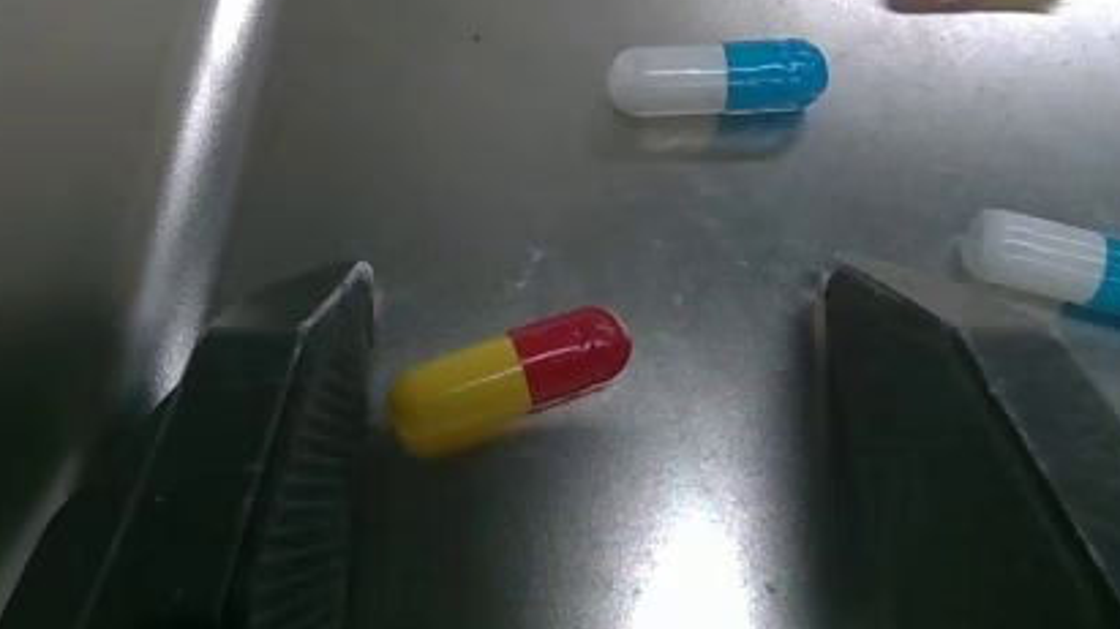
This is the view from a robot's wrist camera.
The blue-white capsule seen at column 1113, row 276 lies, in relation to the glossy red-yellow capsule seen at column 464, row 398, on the right side of it in the image.
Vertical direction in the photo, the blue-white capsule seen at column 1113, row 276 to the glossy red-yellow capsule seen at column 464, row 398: down.
